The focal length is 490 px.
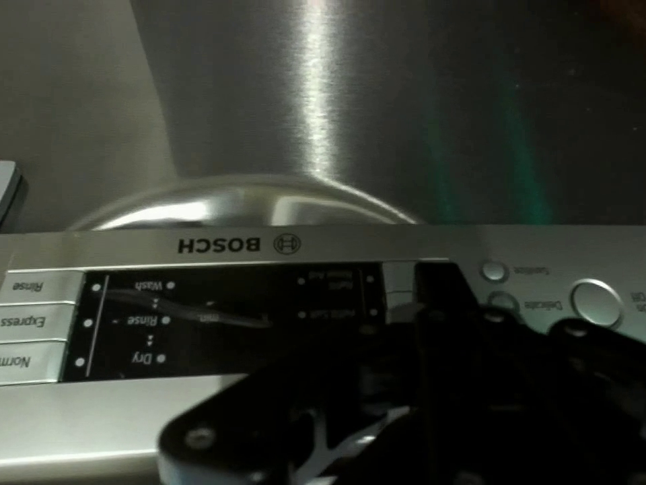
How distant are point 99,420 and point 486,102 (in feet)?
0.913

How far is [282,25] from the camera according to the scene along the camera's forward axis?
37.5 cm

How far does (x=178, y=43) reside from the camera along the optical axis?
0.352 metres

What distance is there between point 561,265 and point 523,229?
0.91 inches

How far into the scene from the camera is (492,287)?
0.667 feet

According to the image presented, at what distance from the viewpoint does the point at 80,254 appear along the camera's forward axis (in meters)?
0.206

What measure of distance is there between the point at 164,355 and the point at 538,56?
0.329 m

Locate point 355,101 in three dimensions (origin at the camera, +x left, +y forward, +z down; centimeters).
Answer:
(-2.1, 31.3, -9.0)

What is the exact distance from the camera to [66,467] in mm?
165

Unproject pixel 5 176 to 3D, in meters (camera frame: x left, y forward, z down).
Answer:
(0.153, 0.245, -0.032)

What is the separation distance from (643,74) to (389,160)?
218 mm

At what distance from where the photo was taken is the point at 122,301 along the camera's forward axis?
195mm

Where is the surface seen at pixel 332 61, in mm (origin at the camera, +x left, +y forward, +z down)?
(-7, 343, -126)

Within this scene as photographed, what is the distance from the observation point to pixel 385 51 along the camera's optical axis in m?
0.354

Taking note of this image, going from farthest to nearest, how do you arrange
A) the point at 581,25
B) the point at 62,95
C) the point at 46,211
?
the point at 581,25, the point at 62,95, the point at 46,211

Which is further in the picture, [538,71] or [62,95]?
[538,71]

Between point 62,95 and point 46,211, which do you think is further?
point 62,95

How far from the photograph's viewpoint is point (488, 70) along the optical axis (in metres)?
0.342

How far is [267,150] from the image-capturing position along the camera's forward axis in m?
0.280

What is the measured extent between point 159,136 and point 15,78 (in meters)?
0.113

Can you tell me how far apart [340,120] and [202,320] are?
16.0cm

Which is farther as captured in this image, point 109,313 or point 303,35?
point 303,35

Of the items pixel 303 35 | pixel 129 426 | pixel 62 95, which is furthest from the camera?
pixel 303 35
